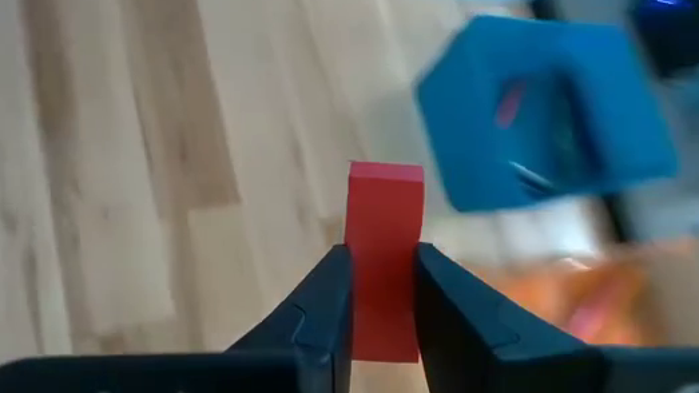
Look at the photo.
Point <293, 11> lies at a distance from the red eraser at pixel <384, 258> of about 9 inches.
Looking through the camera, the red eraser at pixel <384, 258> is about 4 inches away.
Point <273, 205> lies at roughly 10 inches from the camera.
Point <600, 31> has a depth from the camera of 14 inches.
